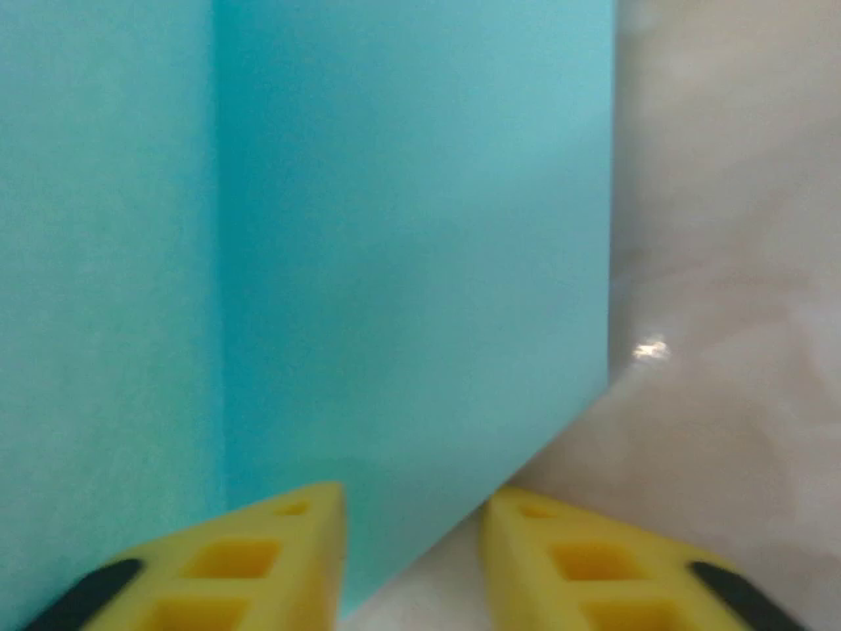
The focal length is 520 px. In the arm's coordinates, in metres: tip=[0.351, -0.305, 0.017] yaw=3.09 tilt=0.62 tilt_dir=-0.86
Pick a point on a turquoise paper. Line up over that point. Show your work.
Turquoise paper: pixel (393, 238)
Going straight down, the gripper lands at: (425, 501)
Error right in the picture ≈ -0.005 m
Error up in the picture ≈ 0.049 m
Picture right, in the arm's axes = (cos(yaw), sin(yaw)) = (cos(3.09), sin(3.09)) = (-0.999, 0.052)
Picture up, in the arm's axes = (-sin(yaw), cos(yaw)) = (-0.052, -0.999)
Move = error right × picture right + error up × picture up = -0.005 × (-0.999, 0.052) + 0.049 × (-0.052, -0.999) = (0.002, -0.049) m
Target = tip + move = (0.351, -0.305) + (0.002, -0.049) = (0.353, -0.354) m
Length of the move = √(0.002² + (-0.049)²) = 0.049 m
Lined up before the move (within 0.02 m)? 0.049 ≥ 0.02, so no
